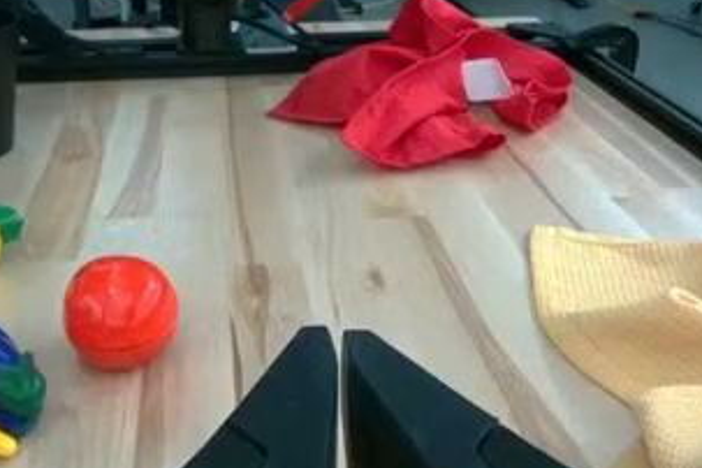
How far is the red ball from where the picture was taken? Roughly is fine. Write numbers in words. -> Thirty-five centimetres.
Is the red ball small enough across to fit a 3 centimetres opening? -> No.
